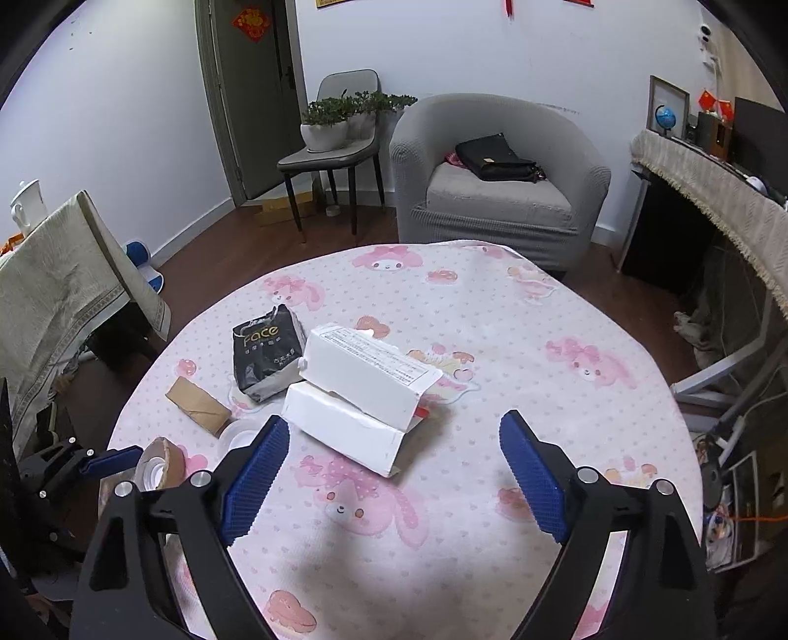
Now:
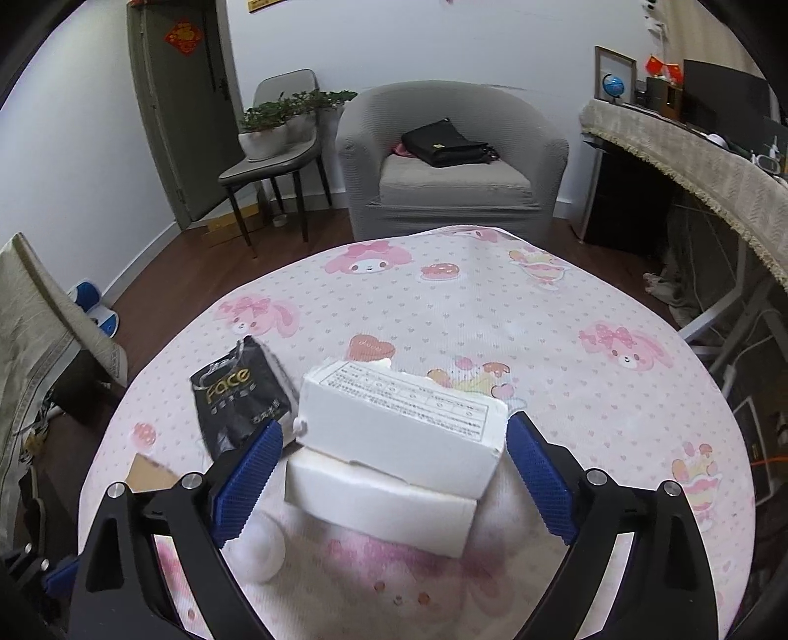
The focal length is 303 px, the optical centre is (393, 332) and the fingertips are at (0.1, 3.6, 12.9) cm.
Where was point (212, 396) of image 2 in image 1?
[248, 341]
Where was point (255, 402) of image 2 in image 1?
[278, 349]
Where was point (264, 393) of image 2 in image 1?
[285, 343]
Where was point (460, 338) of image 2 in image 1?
[442, 331]
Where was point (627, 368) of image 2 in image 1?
[585, 379]
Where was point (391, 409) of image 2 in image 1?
[358, 356]
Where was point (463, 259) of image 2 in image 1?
[463, 269]
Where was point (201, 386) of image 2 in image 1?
[240, 334]
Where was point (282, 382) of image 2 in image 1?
[300, 339]
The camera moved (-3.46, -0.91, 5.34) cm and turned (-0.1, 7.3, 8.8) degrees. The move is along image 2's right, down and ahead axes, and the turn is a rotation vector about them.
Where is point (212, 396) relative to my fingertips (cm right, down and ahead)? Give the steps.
Same point in image 1: (248, 341)
Lens distortion: too large to triangulate
Depth ≈ 14.3 cm
Right of the camera ≈ -10.0 cm
Down from the camera ≈ 3.5 cm
Offset = (right, down, depth) − fingertips = (-10.0, 3.5, 14.3) − (0.1, 3.6, 12.9) = (-10.1, -0.1, 1.4) cm
If I closed now, would that point be between the fingertips? no
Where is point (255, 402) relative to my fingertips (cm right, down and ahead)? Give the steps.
Same point in image 1: (278, 349)
Lens distortion: too large to triangulate
Depth ≈ 13.8 cm
Right of the camera ≈ -6.9 cm
Down from the camera ≈ 3.6 cm
Offset = (right, down, depth) − fingertips = (-6.9, 3.6, 13.8) − (0.1, 3.6, 12.9) = (-7.0, 0.0, 0.9) cm
If I closed now, would that point be between the fingertips? no
